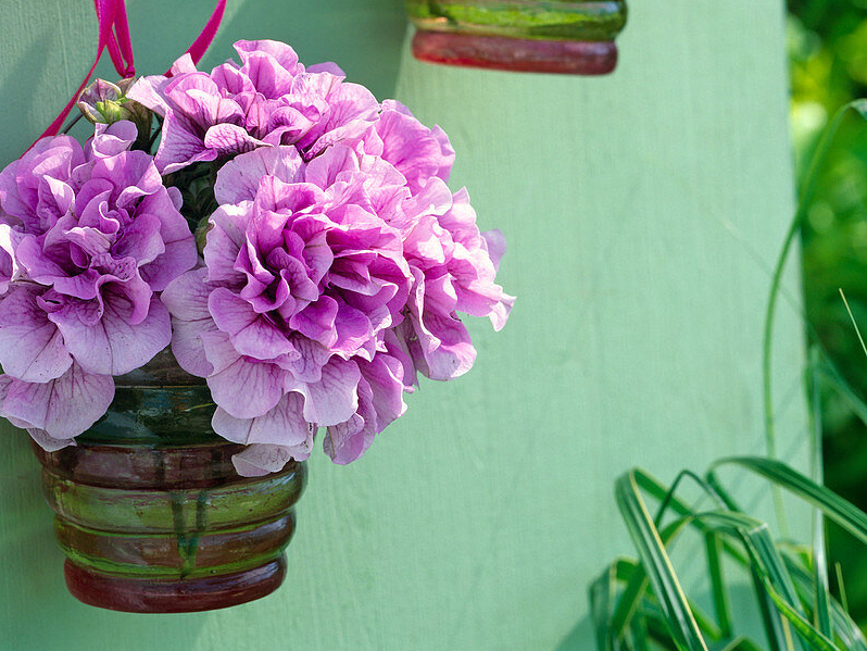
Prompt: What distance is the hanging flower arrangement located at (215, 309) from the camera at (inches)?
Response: About 20.6 inches

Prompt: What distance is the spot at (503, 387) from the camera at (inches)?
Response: About 29.7 inches

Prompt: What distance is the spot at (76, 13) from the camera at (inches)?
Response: About 24.5 inches

